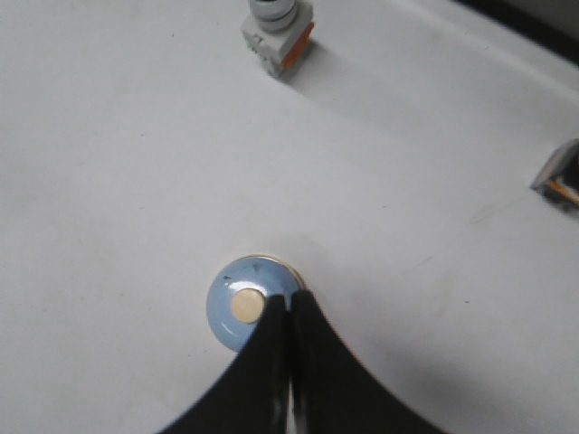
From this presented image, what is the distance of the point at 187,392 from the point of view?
0.932 feet

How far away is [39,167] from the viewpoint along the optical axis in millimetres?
314

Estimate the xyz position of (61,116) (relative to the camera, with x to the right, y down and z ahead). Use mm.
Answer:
(-160, -64, 319)

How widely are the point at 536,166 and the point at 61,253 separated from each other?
0.320 meters

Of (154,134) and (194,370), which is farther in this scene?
(154,134)

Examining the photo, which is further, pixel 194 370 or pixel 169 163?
pixel 169 163

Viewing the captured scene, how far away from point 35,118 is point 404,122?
0.259m

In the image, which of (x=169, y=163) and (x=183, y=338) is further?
(x=169, y=163)

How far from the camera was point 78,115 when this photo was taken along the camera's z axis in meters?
0.319

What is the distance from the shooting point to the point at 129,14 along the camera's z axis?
1.076 ft

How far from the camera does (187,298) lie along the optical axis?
294 millimetres

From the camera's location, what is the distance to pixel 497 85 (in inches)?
11.97

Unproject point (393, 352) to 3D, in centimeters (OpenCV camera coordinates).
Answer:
(6.7, 9.1, 28.1)

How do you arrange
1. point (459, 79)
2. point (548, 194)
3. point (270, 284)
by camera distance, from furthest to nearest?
point (459, 79) → point (548, 194) → point (270, 284)

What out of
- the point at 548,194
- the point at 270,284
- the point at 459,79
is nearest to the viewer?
the point at 270,284

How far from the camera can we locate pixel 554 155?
287 mm

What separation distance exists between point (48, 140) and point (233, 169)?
0.438 feet

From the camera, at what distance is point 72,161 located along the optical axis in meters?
0.314

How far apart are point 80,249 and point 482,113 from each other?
28.6 centimetres

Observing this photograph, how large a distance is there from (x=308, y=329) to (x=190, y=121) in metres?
0.249

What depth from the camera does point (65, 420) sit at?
285mm

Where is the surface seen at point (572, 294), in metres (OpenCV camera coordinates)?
(0.179, 0.055, 0.281)

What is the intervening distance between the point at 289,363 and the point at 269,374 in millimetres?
14
